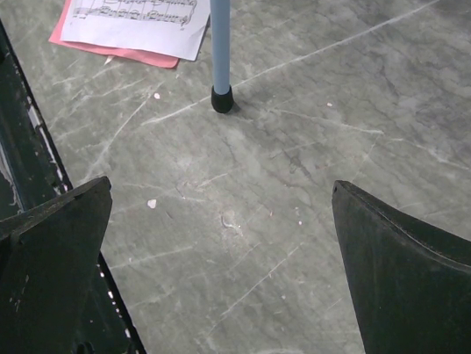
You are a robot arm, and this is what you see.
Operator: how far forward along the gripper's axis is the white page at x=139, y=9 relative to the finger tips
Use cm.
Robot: 29.3 centimeters ahead.
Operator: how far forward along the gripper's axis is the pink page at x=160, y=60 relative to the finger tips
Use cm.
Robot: 23.3 centimeters ahead.
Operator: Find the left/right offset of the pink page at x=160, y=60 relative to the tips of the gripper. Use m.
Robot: Probably 0.070 meters left.
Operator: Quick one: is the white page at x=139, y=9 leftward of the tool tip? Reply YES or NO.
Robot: YES
